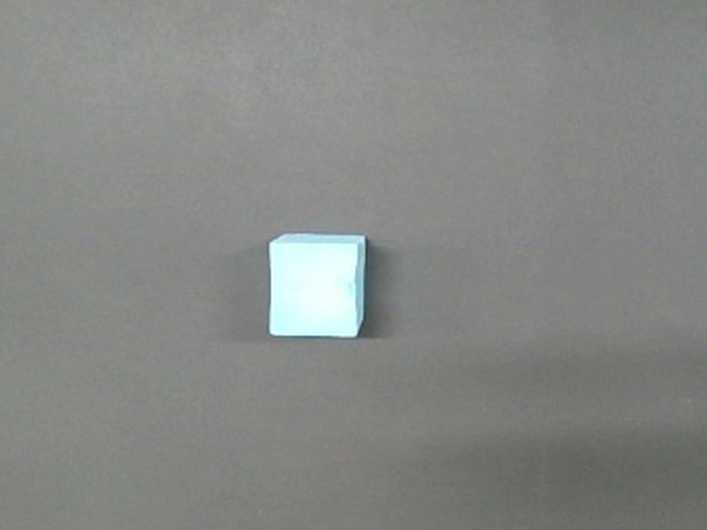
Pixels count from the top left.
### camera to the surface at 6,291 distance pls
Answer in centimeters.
58.8 cm

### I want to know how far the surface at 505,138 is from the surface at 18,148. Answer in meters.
0.347 m

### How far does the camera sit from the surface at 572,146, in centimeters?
53.1 cm

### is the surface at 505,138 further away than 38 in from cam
No

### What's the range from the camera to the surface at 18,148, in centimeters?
57.4 cm

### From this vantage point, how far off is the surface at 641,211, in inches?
20.9 in

